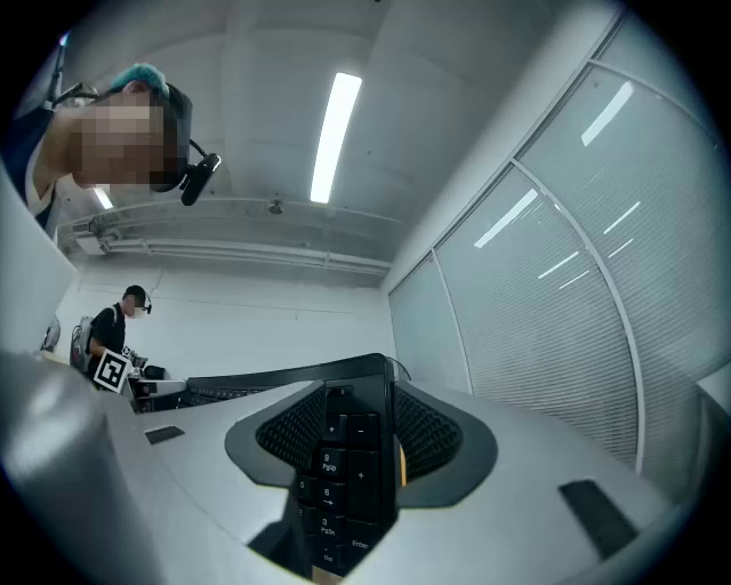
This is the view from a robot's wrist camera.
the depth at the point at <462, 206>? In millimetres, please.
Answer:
About 658 mm
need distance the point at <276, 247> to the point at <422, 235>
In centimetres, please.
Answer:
About 134.6 cm
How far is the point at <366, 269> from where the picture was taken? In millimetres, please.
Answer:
About 1497 mm
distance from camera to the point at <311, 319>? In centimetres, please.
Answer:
About 151.9 cm
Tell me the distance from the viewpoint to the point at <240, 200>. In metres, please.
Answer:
About 1.502 m
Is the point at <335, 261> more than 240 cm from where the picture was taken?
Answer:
No
